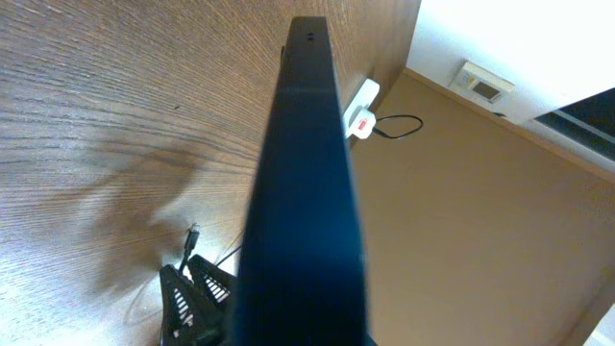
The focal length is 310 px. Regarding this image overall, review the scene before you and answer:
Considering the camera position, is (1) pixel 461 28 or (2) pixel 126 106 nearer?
(2) pixel 126 106

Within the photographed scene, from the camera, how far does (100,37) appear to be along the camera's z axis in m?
0.131

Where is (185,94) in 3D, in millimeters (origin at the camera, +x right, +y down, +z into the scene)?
(-77, -50, 197)

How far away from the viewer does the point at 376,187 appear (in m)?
0.971

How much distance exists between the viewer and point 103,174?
0.572 ft

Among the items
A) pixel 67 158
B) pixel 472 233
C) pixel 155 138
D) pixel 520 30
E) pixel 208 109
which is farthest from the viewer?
pixel 472 233

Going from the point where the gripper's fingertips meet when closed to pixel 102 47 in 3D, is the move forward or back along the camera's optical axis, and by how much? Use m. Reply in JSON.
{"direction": "forward", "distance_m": 0.039}

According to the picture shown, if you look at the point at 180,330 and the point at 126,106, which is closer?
the point at 126,106

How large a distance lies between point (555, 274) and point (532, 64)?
1.931 ft

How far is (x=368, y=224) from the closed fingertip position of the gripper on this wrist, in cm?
89.7

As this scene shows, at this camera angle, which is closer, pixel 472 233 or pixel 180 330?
pixel 180 330

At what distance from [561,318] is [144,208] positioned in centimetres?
105.6

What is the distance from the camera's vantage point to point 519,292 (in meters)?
0.849

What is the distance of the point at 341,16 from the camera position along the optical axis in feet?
1.088

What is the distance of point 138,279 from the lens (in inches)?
10.91

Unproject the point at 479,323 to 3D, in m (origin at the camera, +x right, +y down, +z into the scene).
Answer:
(0.478, 0.419, 0.863)

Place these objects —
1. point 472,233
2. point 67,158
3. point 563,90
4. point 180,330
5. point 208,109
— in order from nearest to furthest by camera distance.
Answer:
point 67,158
point 208,109
point 180,330
point 563,90
point 472,233

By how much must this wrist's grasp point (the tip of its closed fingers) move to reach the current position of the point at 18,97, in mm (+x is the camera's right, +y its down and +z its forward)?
(-109, -63, 23)

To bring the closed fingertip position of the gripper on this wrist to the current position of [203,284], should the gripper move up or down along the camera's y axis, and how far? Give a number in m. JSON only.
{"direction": "down", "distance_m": 0.083}

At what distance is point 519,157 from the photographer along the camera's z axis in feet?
2.907

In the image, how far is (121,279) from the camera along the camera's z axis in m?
0.254

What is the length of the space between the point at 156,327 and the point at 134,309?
10.2cm

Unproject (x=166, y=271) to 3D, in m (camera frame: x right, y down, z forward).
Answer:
(-0.139, 0.096, 0.304)

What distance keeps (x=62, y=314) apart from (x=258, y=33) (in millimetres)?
241

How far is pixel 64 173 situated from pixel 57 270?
7.4 cm

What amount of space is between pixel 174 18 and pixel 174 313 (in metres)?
0.254

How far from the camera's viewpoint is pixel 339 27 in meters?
0.342
